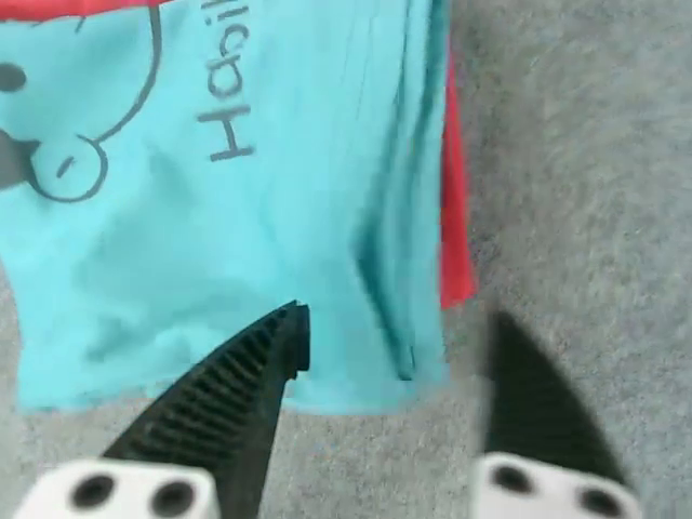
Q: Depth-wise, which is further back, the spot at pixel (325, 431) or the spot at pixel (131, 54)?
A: spot at pixel (325, 431)
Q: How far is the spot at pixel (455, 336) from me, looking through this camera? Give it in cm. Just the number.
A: 23.8
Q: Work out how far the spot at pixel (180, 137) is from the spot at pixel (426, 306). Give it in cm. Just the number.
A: 12.3
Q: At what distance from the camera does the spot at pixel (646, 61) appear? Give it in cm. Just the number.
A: 21.2
